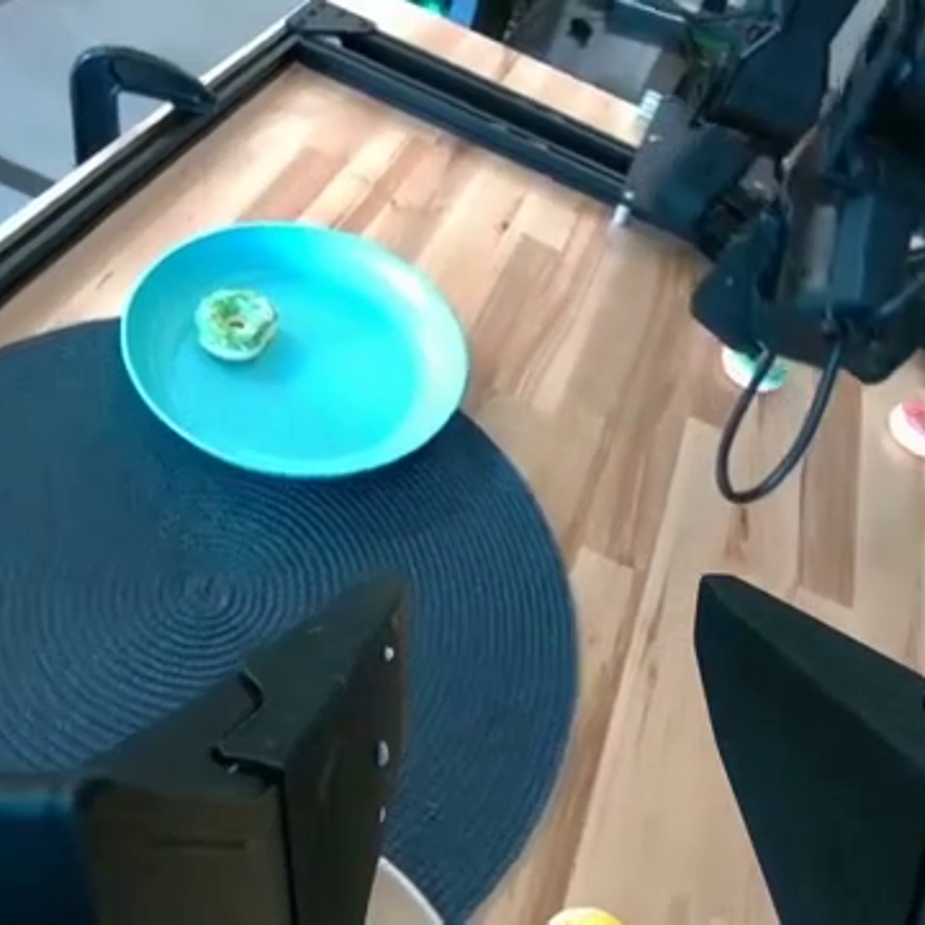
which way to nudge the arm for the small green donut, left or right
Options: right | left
left
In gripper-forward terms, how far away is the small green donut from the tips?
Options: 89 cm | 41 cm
41 cm
